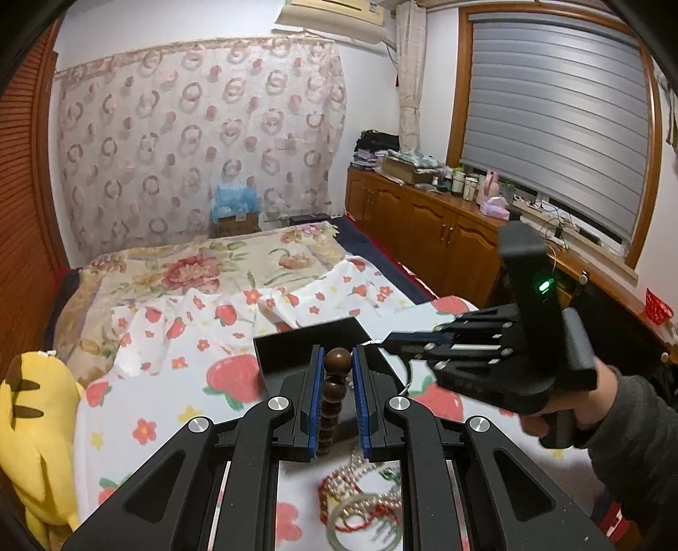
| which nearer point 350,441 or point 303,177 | point 350,441 |
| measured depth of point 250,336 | 27.6 inches |
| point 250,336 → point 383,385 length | 26.4 inches |
